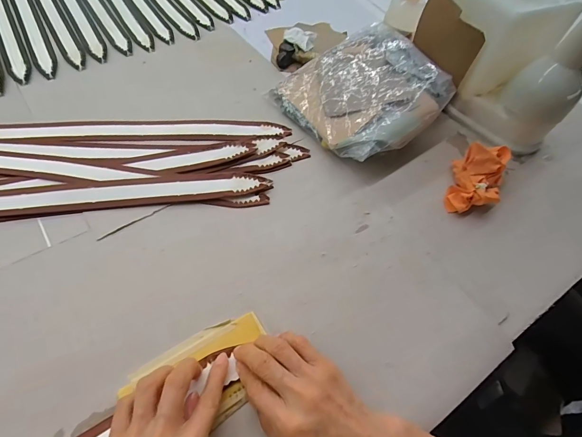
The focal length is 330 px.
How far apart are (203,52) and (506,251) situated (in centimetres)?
56.9

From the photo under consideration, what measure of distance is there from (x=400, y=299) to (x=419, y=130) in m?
0.238

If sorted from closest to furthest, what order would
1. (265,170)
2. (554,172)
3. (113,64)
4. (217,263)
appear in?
(217,263), (265,170), (554,172), (113,64)

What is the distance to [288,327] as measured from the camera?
34.2 centimetres

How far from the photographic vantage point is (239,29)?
650 millimetres

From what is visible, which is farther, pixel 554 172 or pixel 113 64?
pixel 113 64

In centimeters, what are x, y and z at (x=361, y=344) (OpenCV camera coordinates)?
(7.1, 12.7, 33.6)

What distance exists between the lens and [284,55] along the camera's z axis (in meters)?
0.579

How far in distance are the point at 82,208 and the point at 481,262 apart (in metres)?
0.481

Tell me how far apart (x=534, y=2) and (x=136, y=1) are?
27.26 inches

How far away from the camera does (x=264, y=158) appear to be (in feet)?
1.500

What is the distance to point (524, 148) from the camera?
0.506 m

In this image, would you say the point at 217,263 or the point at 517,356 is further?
the point at 517,356

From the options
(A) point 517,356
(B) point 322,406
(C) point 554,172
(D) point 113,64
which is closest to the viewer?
(B) point 322,406

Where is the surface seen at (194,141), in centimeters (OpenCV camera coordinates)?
(-13.6, -10.8, 46.8)

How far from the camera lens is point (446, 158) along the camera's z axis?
19.32 inches

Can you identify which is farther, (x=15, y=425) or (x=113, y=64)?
(x=113, y=64)

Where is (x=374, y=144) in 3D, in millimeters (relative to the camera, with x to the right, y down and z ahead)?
(108, -97, 433)

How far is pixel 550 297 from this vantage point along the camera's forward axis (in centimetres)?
37.4

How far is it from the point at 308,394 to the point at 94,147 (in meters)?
0.413

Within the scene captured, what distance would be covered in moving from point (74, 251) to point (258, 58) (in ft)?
1.424

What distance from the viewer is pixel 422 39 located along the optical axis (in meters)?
0.544

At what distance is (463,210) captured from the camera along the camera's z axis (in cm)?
43.1
